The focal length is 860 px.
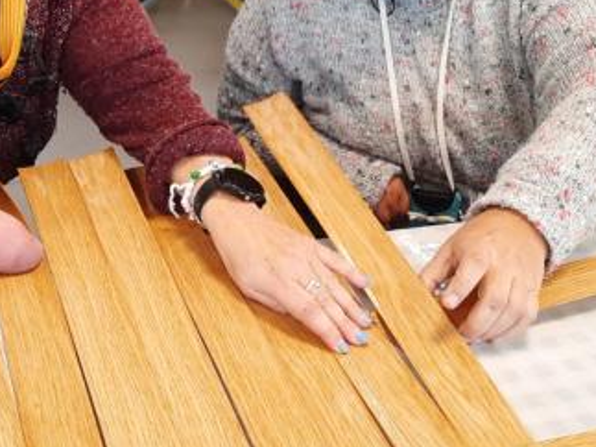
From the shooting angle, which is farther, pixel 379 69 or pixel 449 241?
pixel 379 69

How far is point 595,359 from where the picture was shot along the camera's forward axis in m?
0.98

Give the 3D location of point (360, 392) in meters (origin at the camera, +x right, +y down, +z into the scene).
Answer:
(0.06, 0.16, 0.84)

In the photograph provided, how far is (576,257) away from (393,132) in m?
0.38

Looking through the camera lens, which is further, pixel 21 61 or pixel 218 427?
pixel 21 61

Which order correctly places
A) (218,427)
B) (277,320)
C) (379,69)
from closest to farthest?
(218,427) → (277,320) → (379,69)

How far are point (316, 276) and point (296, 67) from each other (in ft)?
1.93

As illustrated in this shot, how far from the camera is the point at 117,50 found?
1.15 meters

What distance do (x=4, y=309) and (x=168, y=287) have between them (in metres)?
0.17

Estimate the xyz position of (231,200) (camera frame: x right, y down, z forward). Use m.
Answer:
(-0.08, -0.03, 1.01)

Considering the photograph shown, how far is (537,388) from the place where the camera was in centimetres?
94

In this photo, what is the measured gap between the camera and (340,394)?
2.75ft

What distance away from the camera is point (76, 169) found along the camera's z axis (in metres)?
1.07

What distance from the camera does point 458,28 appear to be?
131 centimetres

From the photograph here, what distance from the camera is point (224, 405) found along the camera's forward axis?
800mm

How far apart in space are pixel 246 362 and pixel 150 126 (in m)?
0.41

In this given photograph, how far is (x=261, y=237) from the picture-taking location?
3.17ft

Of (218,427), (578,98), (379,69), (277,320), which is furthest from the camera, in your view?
(379,69)

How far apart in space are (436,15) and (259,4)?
298 millimetres

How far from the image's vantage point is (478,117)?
4.43 feet

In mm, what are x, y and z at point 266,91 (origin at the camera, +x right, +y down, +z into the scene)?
(-56, -226, 1487)

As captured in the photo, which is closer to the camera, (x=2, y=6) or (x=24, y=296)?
(x=24, y=296)

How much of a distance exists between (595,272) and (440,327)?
0.24 m
